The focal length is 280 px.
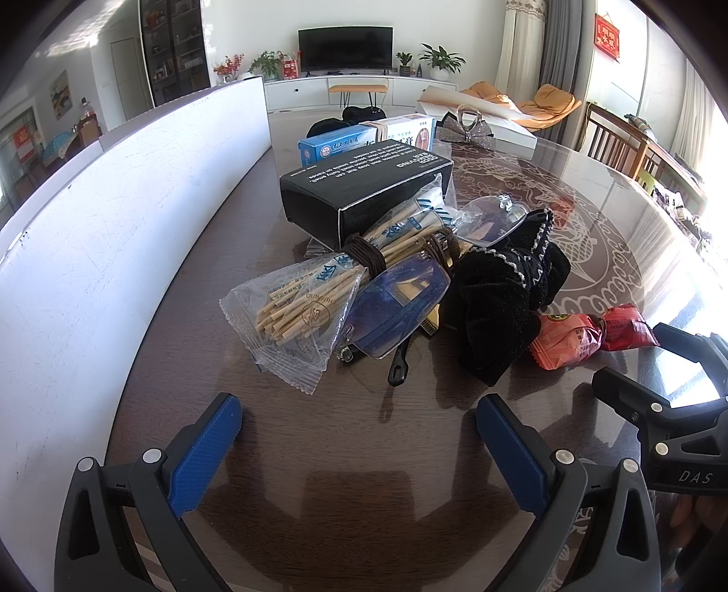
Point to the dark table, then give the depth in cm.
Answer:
(364,501), 9.2 cm

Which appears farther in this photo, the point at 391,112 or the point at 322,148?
the point at 391,112

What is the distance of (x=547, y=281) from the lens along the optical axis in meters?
0.128

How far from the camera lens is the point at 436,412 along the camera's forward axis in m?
0.114

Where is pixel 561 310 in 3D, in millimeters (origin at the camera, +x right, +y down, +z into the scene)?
(132, -4, 146)

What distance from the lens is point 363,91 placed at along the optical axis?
1.844m

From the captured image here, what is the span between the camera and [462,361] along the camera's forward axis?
0.410 ft

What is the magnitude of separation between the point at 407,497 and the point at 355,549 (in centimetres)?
3.0

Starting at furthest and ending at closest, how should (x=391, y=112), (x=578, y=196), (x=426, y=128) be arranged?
(x=391, y=112) → (x=578, y=196) → (x=426, y=128)

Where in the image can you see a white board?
(114,237)

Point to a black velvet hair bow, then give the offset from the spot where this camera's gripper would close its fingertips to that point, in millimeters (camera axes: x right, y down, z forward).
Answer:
(496, 296), offset (56, -42, -29)

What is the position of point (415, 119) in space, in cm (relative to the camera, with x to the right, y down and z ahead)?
(5.4, -17.8, 20.5)

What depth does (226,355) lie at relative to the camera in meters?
0.131

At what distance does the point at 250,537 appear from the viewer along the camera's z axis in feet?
0.263

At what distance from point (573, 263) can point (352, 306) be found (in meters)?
0.190

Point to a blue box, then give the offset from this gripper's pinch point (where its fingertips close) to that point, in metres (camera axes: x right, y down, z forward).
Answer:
(337, 148), offset (-0.014, -0.155, 0.045)

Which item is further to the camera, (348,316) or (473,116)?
(473,116)

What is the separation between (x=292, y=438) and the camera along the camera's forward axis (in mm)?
107

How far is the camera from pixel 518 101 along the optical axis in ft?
5.167

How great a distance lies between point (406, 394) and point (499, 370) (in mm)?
42

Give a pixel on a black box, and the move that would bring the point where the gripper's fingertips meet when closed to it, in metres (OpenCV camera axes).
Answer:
(360, 191), offset (0.002, -0.099, 0.004)

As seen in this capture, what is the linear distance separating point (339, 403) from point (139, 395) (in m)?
0.111
